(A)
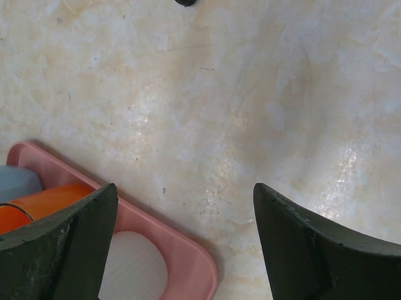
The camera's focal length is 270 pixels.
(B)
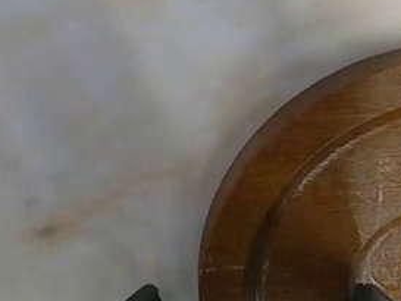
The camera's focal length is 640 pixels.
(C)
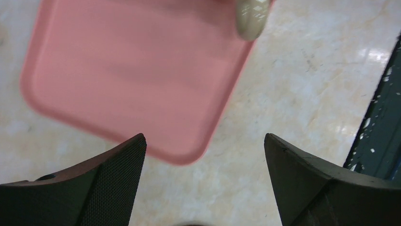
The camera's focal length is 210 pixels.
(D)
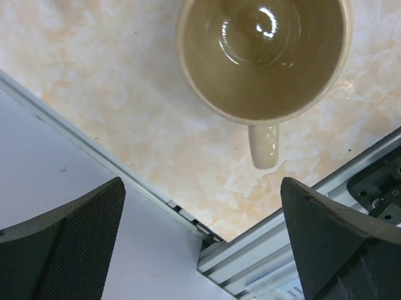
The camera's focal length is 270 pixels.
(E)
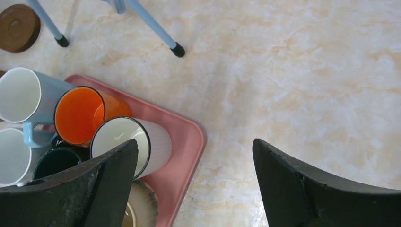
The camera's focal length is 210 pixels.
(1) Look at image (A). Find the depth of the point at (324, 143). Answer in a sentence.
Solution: The camera sees the point at (324, 143) at a depth of 0.223 meters.
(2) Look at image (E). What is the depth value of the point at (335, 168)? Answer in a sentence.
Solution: From the lens, the point at (335, 168) is about 0.307 meters away.
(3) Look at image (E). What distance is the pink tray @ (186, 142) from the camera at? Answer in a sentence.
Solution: The distance from the camera to the pink tray @ (186, 142) is 0.352 meters.
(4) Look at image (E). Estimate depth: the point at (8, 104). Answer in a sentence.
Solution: The point at (8, 104) lies at roughly 0.296 meters from the camera.
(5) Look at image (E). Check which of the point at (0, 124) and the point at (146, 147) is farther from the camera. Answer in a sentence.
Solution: In terms of distance to the camera, between the point at (0, 124) and the point at (146, 147) the larger belongs to the point at (0, 124).
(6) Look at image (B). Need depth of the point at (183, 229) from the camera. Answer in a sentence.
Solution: Judging by eye, the point at (183, 229) is 0.147 meters from the camera.
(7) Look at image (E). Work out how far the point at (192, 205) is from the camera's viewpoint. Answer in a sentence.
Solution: Looking through the camera, the point at (192, 205) is about 0.340 meters away.
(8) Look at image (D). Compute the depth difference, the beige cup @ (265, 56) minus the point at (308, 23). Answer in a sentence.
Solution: The depth offset of the beige cup @ (265, 56) relative to the point at (308, 23) is 0.037 meters.
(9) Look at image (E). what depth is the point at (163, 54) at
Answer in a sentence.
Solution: In camera coordinates, the point at (163, 54) has a depth of 0.382 meters.
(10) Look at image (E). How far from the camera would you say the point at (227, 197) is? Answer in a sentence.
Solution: The point at (227, 197) lies at roughly 0.331 meters from the camera.
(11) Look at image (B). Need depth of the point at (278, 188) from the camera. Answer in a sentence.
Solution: The depth of the point at (278, 188) is 0.136 meters.
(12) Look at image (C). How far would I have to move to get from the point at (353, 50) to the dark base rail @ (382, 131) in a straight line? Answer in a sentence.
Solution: The real-world distance between the point at (353, 50) and the dark base rail @ (382, 131) is approximately 0.115 meters.
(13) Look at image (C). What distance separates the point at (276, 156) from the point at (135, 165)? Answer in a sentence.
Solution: The point at (276, 156) and the point at (135, 165) are 0.085 meters apart.
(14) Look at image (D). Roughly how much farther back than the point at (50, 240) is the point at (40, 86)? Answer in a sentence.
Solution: Compared with the point at (50, 240), the point at (40, 86) is farther from the lens by 0.190 meters.
